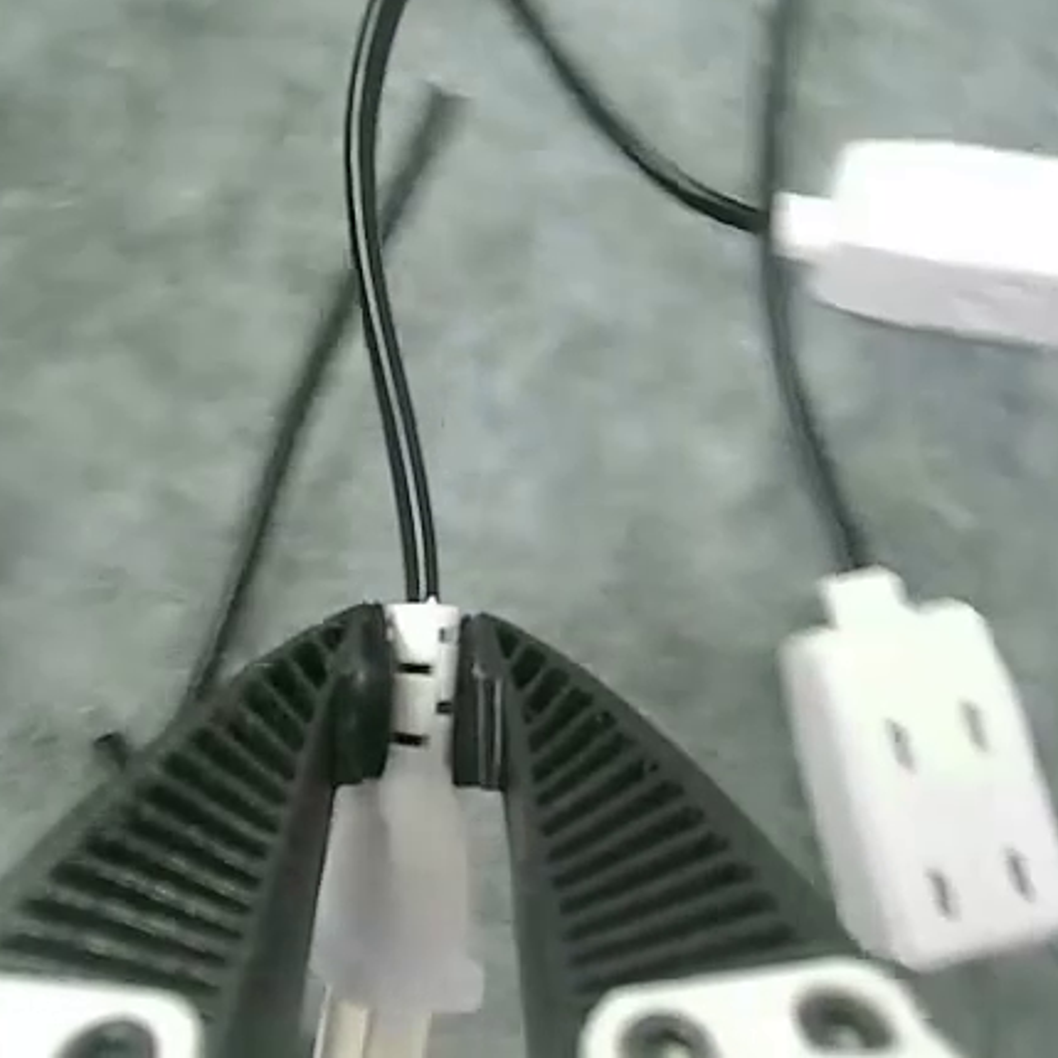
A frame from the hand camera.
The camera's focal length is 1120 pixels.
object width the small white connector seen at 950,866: 3.4 cm.
